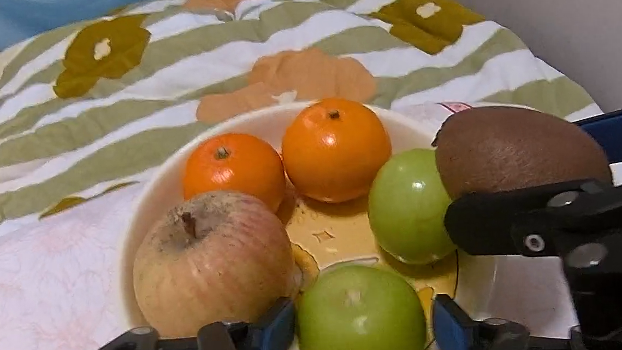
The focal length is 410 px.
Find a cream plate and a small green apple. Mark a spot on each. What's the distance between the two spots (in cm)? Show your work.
Cream plate: at (481, 276), depth ≈ 18.5 cm
Small green apple: at (407, 208), depth ≈ 18.6 cm
Offset in the image plane ≈ 4.8 cm
Depth offset = 18.6 - 18.5 = 0.1 cm
Total distance = √(offset in the image plane² + depth offset²) = √(4.8² + 0.1²) = 4.8 cm
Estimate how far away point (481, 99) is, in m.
0.564
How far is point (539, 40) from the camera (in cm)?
87.8
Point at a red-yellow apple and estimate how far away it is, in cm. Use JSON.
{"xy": [211, 263], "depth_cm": 14.4}
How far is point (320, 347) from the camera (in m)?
0.139
